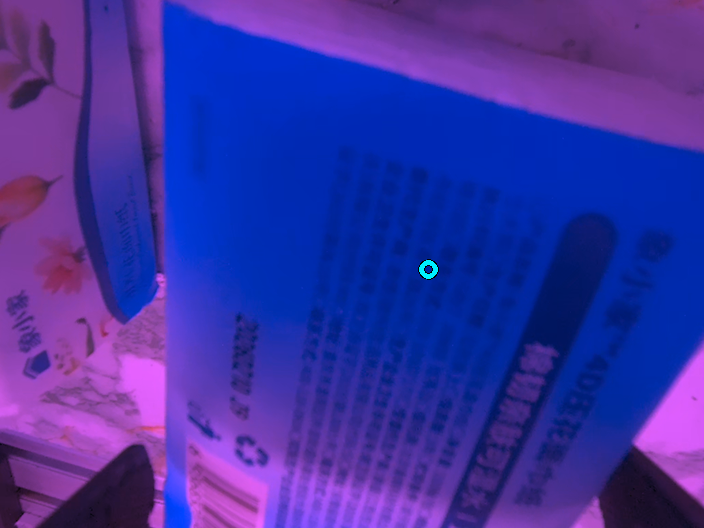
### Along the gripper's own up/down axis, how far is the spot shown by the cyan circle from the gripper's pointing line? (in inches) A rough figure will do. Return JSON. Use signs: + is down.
{"down_in": -2}

